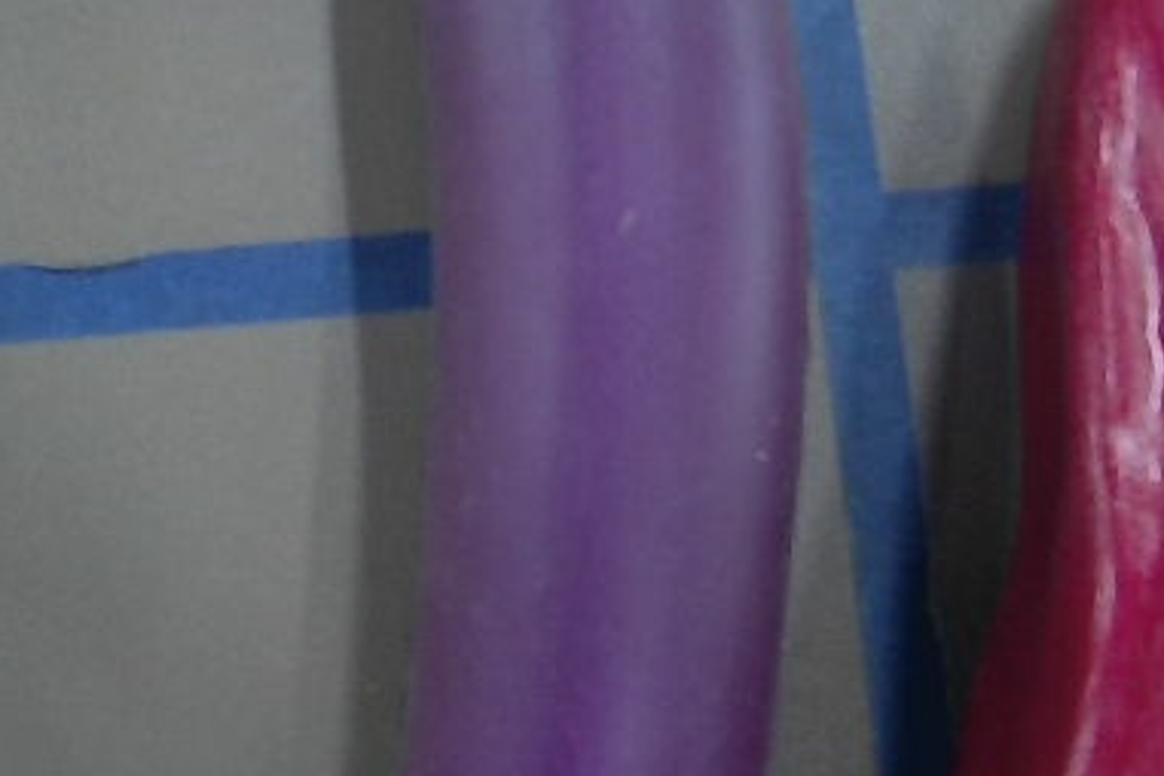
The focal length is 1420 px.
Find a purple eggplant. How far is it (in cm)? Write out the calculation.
Position in the image: (615, 429)
Edge pixels: (435, 410), (799, 419)
Span in pixels = √((799 - 435)² + (419 - 410)²) = 364 px
Actual span ≈ 3.9 cm
Depth = focal length × actual span / span in pixels = 1420 × 3.9 / 364 = 15.2 cm
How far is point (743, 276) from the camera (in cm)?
14.8
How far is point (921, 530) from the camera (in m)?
0.18
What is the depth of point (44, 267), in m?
0.18
